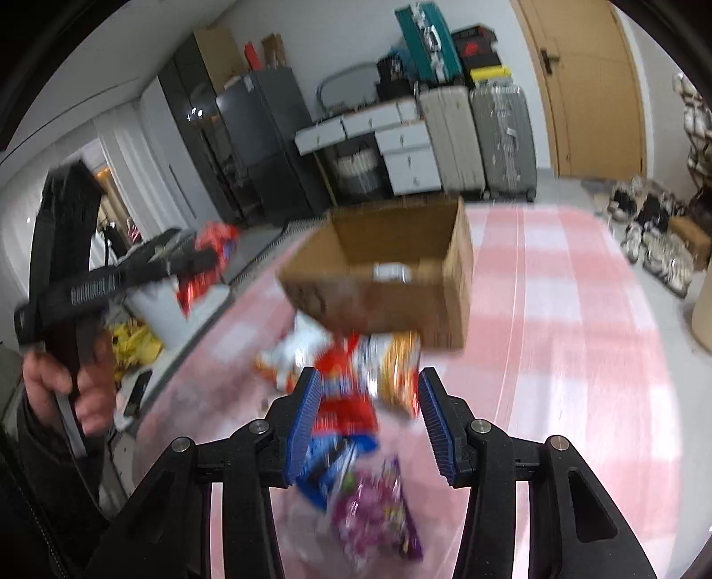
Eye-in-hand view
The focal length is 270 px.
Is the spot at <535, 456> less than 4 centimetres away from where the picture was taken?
no
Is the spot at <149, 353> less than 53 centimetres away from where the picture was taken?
no
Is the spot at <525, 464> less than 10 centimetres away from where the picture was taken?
yes
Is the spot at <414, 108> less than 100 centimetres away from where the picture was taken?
no
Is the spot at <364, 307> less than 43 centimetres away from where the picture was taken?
yes
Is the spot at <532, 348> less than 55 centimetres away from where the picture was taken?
yes
